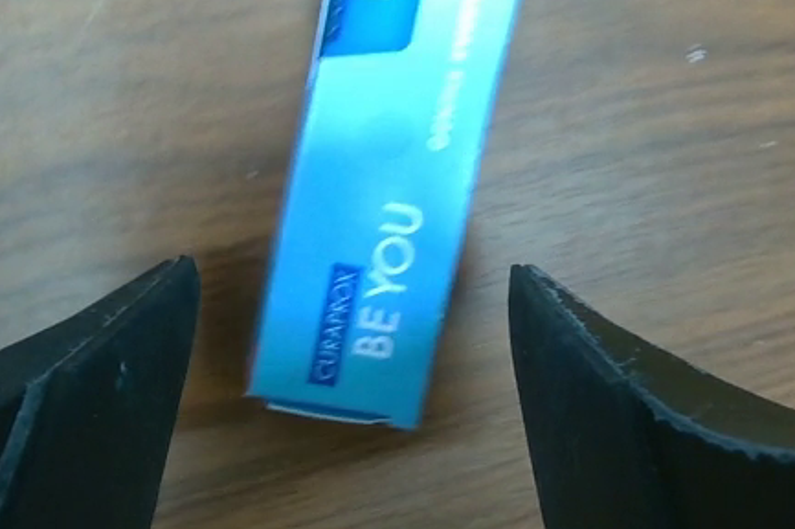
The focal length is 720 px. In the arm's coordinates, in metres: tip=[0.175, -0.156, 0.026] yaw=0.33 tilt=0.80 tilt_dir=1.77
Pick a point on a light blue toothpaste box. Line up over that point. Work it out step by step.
Light blue toothpaste box: pixel (388, 142)
Where the gripper would land: (350, 284)
Gap right in the image ≈ 0.005 m
Gap up in the image ≈ 0.029 m
Image right, in the arm's axes = (cos(yaw), sin(yaw)) = (cos(0.33), sin(0.33)) = (0.946, 0.324)
Image up, in the arm's axes = (-sin(yaw), cos(yaw)) = (-0.324, 0.946)
Move = gap right × image right + gap up × image up = 0.005 × (0.946, 0.324) + 0.029 × (-0.324, 0.946) = (-0.005, 0.029) m
New position = tip + move = (0.175, -0.156) + (-0.005, 0.029) = (0.170, -0.127) m
Distance to move = √((-0.005)² + 0.029²) = 0.029 m
Lined up before the move (within 0.02 m)? 0.029 ≥ 0.02, so no
